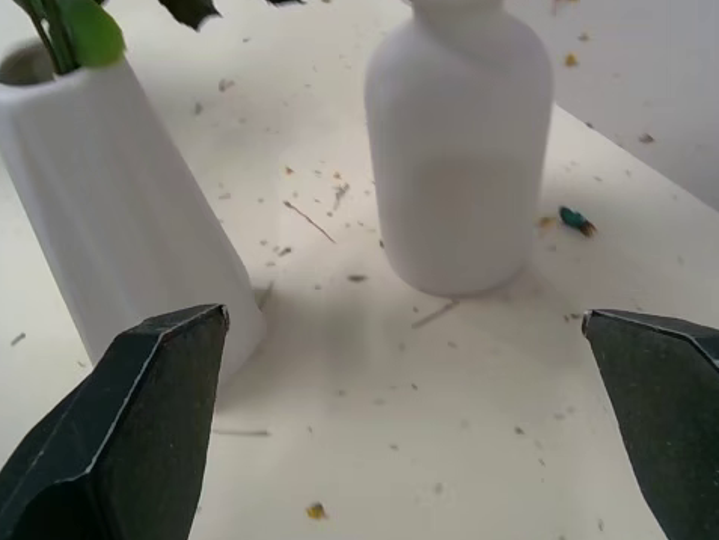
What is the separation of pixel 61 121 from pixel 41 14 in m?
0.032

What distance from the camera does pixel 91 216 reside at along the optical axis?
0.197 metres

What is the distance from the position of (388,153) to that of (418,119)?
1.9cm

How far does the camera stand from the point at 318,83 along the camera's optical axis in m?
0.433

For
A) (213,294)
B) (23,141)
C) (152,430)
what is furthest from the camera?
(213,294)

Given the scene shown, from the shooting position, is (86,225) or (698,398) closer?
(698,398)

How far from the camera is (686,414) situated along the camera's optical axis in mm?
76

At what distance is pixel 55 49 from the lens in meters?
0.180

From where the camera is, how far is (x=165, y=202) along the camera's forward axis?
0.698ft

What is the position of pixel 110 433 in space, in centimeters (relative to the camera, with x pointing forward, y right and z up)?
(6.1, -2.6, -1.7)

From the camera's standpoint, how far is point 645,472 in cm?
8.6

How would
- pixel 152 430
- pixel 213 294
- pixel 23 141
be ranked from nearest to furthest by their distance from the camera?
pixel 152 430
pixel 23 141
pixel 213 294

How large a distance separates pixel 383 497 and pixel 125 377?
177 millimetres

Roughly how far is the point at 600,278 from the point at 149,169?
8.31 inches

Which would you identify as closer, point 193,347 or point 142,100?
point 193,347

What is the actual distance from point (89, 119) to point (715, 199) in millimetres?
308

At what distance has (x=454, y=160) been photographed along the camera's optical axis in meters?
0.230

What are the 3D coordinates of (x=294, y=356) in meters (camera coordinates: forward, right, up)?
(0.273, -0.030, -0.040)

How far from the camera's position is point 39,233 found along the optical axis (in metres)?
0.203

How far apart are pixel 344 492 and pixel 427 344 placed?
77mm

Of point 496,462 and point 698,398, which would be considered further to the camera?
point 496,462

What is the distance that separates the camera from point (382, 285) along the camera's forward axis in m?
0.297

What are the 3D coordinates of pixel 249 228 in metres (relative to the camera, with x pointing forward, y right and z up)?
(0.334, -0.062, 0.023)
